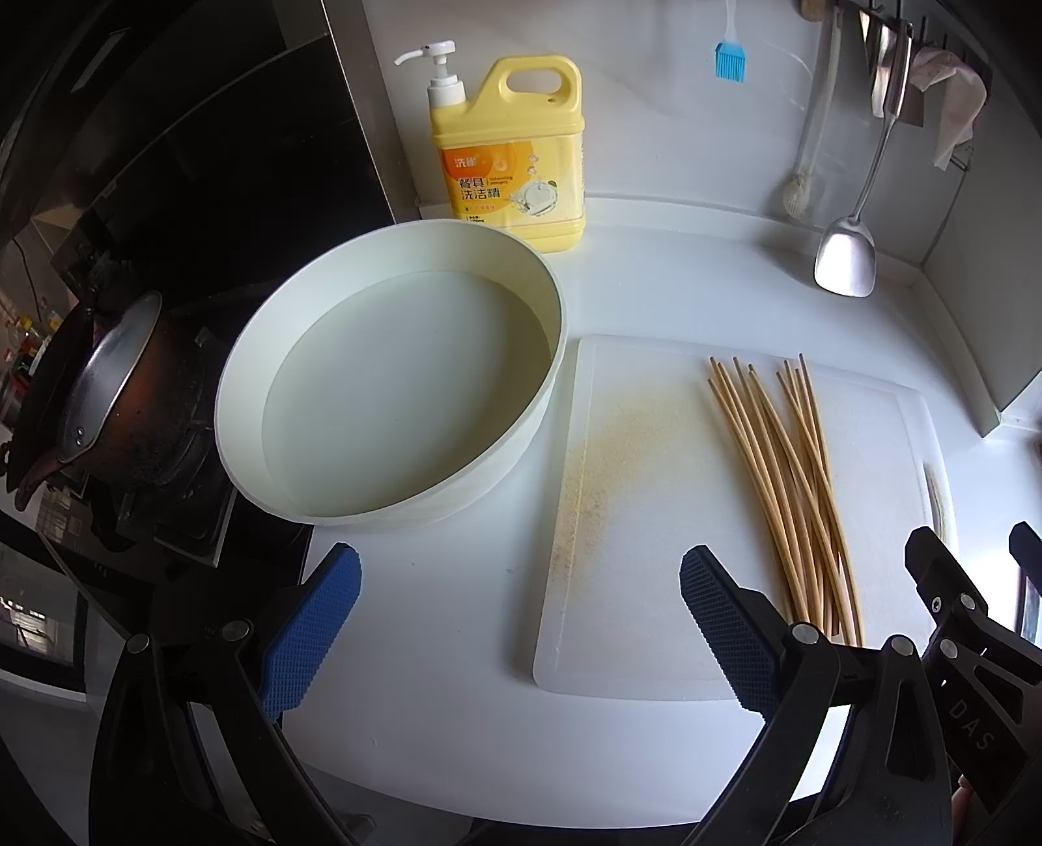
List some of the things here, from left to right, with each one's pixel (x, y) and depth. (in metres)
- cooking pot: [396, 377], 0.313 m
- yellow detergent bottle: [511, 161], 0.301 m
- white cutting board: [654, 472], 0.265 m

